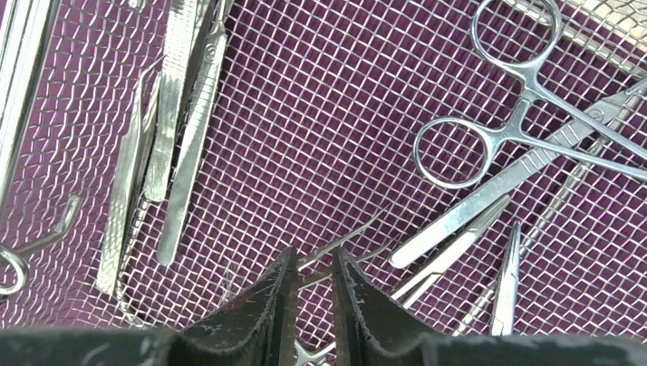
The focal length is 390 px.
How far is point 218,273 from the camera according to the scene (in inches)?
7.18

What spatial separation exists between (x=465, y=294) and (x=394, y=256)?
3.8 centimetres

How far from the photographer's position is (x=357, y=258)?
0.172m

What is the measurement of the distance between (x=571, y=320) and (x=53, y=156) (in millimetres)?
217

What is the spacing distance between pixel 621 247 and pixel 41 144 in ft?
0.723

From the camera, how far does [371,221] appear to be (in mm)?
169

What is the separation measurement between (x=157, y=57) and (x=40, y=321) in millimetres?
128

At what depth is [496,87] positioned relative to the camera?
15.1cm

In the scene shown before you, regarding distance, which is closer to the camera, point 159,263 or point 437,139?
point 437,139

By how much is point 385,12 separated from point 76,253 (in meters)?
0.170

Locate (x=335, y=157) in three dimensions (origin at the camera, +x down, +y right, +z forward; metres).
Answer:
(-0.011, 0.005, 0.163)

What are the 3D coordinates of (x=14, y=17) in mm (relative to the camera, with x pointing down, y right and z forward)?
(-41, -77, 99)

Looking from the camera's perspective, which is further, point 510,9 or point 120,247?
point 120,247

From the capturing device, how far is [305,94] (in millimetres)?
161

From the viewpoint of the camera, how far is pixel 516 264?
0.161 m

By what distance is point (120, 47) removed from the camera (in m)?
0.136

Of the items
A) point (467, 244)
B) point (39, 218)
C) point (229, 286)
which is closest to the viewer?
point (39, 218)

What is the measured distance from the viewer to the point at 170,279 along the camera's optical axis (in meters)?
0.185

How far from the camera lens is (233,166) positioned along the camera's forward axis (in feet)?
0.564

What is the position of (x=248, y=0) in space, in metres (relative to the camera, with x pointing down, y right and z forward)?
(-0.071, -0.029, 0.155)

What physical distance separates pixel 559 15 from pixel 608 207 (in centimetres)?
7.8

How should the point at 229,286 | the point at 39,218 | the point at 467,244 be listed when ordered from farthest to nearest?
the point at 229,286 → the point at 467,244 → the point at 39,218
